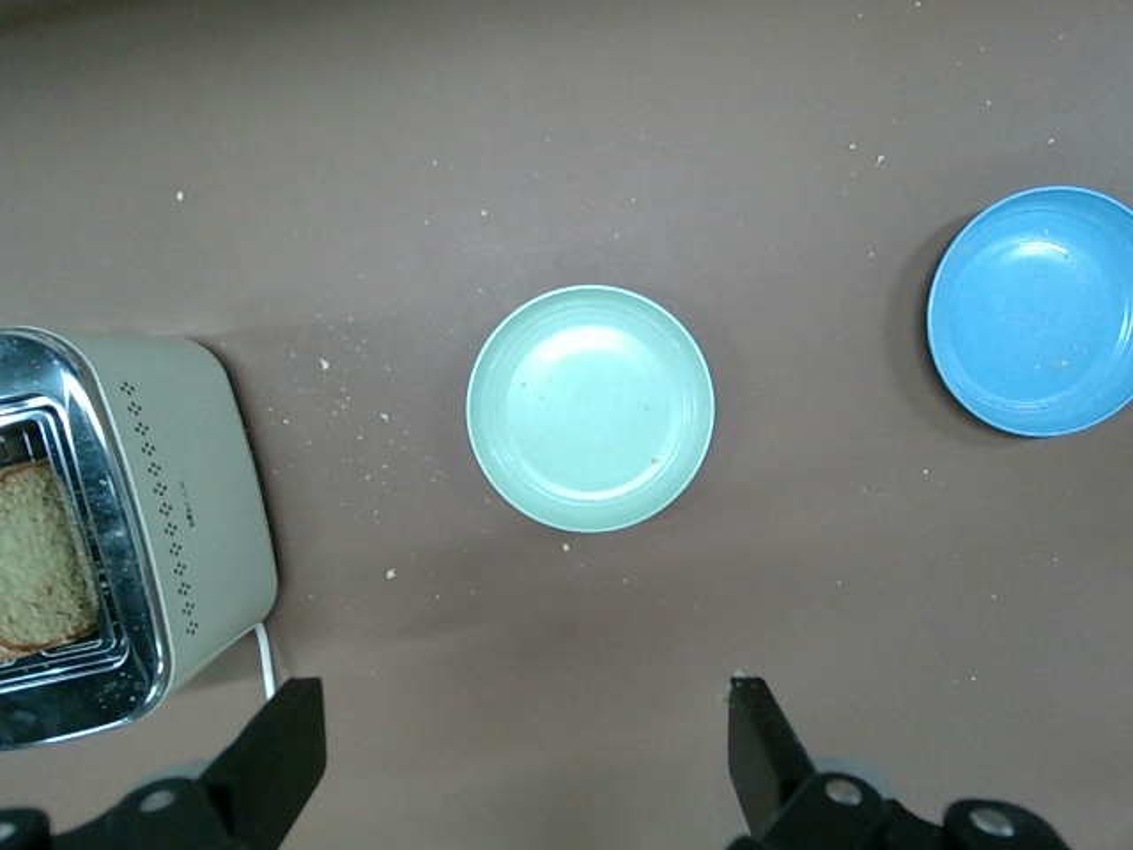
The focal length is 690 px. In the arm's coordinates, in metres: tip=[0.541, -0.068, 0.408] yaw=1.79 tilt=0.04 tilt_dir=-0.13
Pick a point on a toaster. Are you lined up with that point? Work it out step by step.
Toaster: pixel (131, 417)
Going straight down, the gripper lands at: (566, 445)
Gap right in the image ≈ -0.264 m
Gap up in the image ≈ 0.046 m
Image right, in the arm's axes = (cos(yaw), sin(yaw)) = (cos(1.79), sin(1.79)) = (-0.217, 0.976)
Image up, in the arm's axes = (-sin(yaw), cos(yaw)) = (-0.976, -0.217)
Move = gap right × image right + gap up × image up = -0.264 × (-0.217, 0.976) + 0.046 × (-0.976, -0.217) = (0.012, -0.268) m
Target = tip + move = (0.541, -0.068) + (0.012, -0.268) = (0.553, -0.336) m
Length of the move = √(0.012² + (-0.268)²) = 0.268 m
Lined up (within 0.02 m)? 0.268 ≥ 0.02, so no
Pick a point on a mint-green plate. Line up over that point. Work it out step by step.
Mint-green plate: pixel (592, 406)
Going straight down, the gripper lands at: (566, 445)
Gap right in the image ≈ 0.022 m
Gap up in the image ≈ 0.032 m
Image right, in the arm's axes = (cos(yaw), sin(yaw)) = (cos(1.79), sin(1.79)) = (-0.217, 0.976)
Image up, in the arm's axes = (-sin(yaw), cos(yaw)) = (-0.976, -0.217)
Move = gap right × image right + gap up × image up = 0.022 × (-0.217, 0.976) + 0.032 × (-0.976, -0.217) = (-0.036, 0.015) m
Target = tip + move = (0.541, -0.068) + (-0.036, 0.015) = (0.505, -0.053) m
Length of the move = √((-0.036)² + 0.015²) = 0.039 m
Already lined up (within 0.02 m)? 0.039 ≥ 0.02, so no
